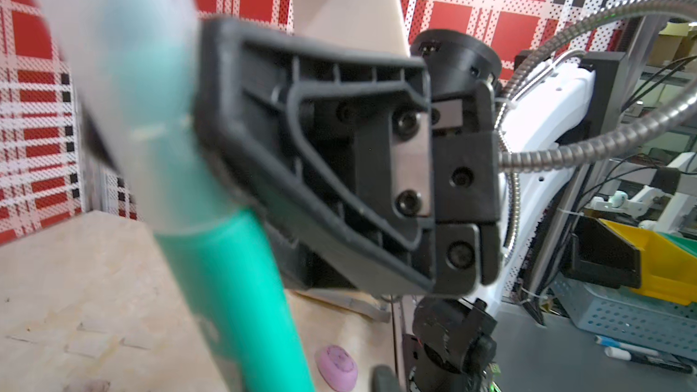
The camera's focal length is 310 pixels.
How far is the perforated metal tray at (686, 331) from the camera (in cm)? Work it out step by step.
Real size ≈ 8.6 cm
Edges: (648, 347), (660, 300)
Size in pixels = √((660 - 648)² + (347 - 300)²) = 49 px
Distance = focal length · real size / size in pixels = 310 · 8.6 / 49 = 54.4 cm
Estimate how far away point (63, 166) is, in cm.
69.4
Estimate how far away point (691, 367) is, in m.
0.549
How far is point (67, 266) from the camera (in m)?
0.533
